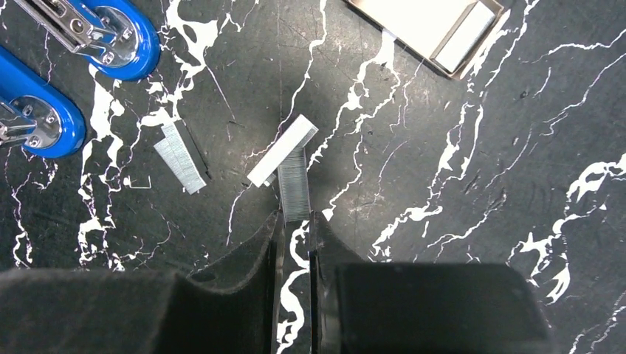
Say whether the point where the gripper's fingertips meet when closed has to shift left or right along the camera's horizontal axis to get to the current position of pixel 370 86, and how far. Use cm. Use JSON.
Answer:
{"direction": "right", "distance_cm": 3.9}

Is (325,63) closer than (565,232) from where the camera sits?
Yes

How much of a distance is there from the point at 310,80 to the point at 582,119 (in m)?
0.16

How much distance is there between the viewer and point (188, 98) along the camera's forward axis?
0.581 feet

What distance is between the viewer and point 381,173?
0.629 feet

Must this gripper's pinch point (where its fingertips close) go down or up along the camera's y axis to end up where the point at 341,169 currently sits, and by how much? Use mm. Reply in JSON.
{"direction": "up", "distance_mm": 24}

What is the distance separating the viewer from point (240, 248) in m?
0.10

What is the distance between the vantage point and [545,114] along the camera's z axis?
18.2 cm

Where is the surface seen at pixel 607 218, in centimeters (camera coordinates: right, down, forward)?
(18.9, 2.5, 20.3)

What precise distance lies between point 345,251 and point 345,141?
10.2cm

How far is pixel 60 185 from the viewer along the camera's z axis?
191mm

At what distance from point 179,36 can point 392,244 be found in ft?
0.57

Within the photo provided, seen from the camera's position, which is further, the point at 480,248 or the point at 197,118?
the point at 480,248

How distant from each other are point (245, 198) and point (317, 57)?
9.1 centimetres

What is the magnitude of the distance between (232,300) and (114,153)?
6.87 inches

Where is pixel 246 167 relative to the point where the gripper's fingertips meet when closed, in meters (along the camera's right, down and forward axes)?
(-0.032, -0.025, 0.040)

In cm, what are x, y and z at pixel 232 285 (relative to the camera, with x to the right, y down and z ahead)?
(-1.5, 2.0, 6.1)

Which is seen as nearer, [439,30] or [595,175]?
[439,30]

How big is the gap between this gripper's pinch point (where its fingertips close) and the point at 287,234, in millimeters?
57

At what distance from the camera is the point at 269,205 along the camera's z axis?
0.646ft

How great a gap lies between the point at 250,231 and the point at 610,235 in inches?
9.20

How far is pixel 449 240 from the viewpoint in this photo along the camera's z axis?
206 mm

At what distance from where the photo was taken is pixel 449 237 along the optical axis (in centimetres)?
20.5

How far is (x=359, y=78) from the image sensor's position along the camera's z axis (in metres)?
0.17

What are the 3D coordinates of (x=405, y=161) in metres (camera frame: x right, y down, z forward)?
(0.055, -0.011, 0.190)

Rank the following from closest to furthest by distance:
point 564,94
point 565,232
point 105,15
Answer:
point 105,15 → point 564,94 → point 565,232

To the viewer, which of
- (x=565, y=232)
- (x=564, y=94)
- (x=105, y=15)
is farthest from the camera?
(x=565, y=232)
